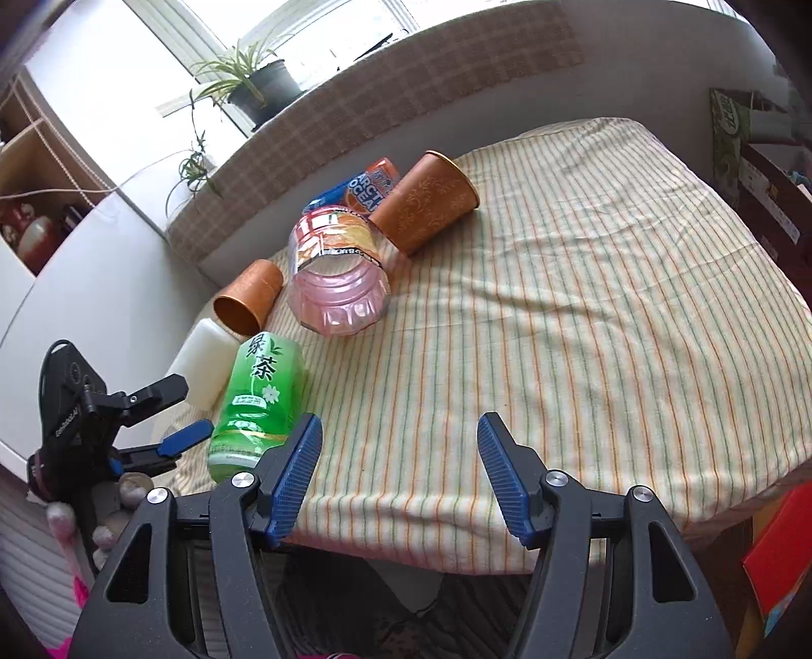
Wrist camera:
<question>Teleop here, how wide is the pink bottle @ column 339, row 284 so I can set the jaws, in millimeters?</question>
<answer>67 millimeters.</answer>
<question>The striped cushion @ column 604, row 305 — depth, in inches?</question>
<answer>6.0 inches.</answer>
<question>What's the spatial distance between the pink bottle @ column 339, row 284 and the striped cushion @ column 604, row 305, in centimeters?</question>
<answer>18.9 centimeters.</answer>
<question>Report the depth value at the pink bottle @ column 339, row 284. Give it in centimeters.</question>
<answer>24.0 centimeters.</answer>
